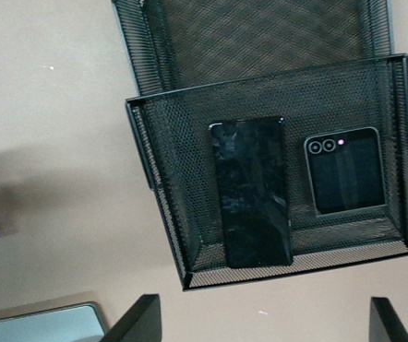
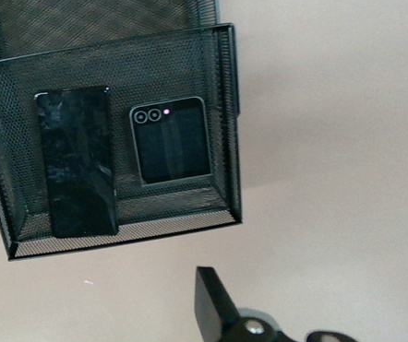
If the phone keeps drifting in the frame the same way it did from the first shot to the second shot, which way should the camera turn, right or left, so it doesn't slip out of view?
Left

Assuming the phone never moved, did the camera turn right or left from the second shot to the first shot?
Left

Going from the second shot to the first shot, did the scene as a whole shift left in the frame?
No

